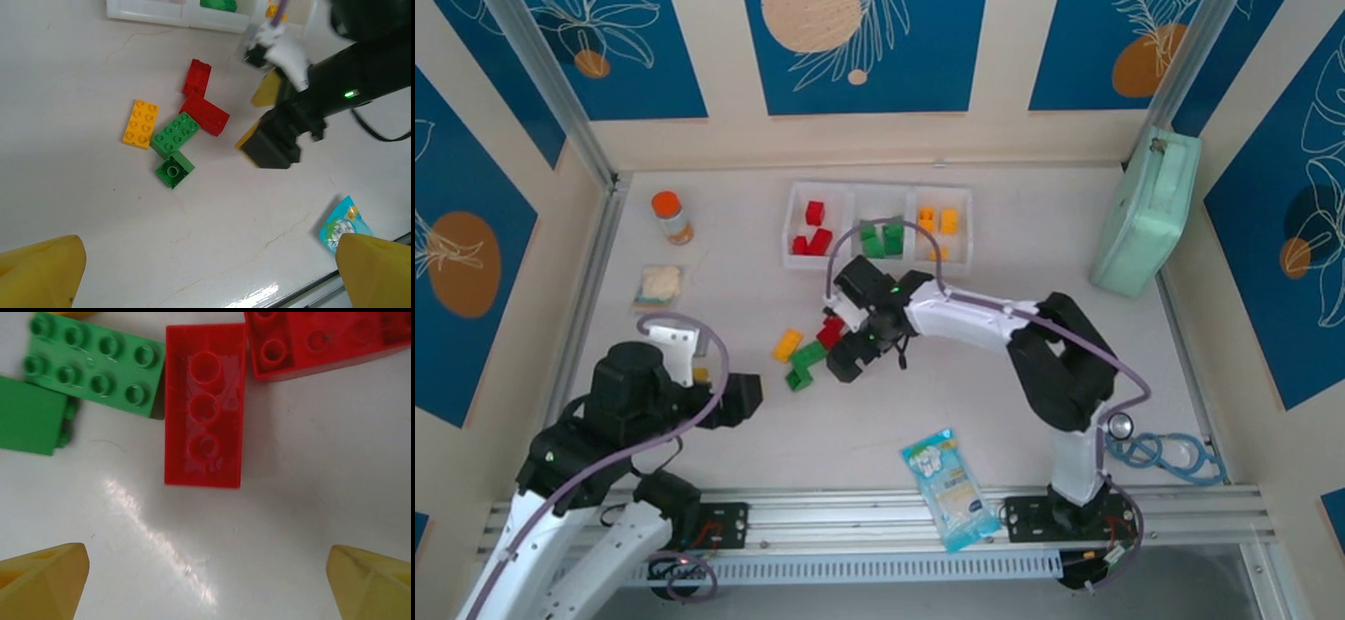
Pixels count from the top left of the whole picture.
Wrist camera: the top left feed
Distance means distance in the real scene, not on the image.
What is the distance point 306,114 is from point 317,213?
0.650ft

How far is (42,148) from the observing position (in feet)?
0.908

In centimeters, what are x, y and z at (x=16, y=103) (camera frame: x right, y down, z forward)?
(-21.5, -5.8, 28.4)

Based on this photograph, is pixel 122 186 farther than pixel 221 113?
No

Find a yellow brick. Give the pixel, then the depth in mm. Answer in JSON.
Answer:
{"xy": [141, 123], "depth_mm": 319}

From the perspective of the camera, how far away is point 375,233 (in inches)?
16.23

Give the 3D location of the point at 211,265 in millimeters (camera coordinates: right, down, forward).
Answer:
(7, 133, 299)

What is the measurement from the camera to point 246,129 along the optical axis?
389mm

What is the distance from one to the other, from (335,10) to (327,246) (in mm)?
299

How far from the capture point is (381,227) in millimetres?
422

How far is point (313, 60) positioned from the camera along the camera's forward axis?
0.517 m

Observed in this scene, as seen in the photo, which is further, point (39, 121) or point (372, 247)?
point (39, 121)

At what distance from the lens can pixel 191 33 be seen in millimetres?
418

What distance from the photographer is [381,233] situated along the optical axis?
41.7cm

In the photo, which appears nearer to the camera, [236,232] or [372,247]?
[372,247]

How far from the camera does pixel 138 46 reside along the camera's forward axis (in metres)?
0.371

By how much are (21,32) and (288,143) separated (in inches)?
13.82

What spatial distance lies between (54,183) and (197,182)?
0.537ft
